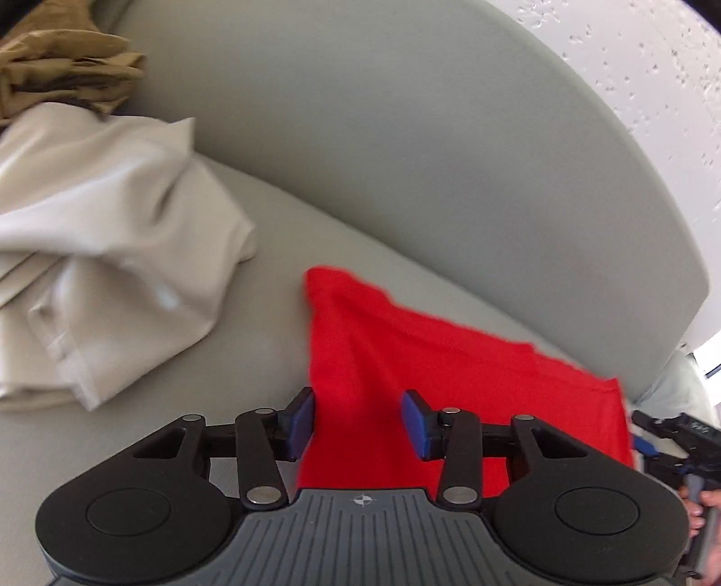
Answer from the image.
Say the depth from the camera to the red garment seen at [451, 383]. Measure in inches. Its depth is about 7.8 inches.
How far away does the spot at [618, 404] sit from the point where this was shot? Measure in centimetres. Somewhere near 30.5 centimetres.
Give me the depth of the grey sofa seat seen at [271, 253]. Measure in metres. Close to 0.193 metres.
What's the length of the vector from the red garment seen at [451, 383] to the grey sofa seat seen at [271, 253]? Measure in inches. That's roughly 5.3 inches.
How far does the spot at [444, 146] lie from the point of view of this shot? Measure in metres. It's 0.253 metres away.
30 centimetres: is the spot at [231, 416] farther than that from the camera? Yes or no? no
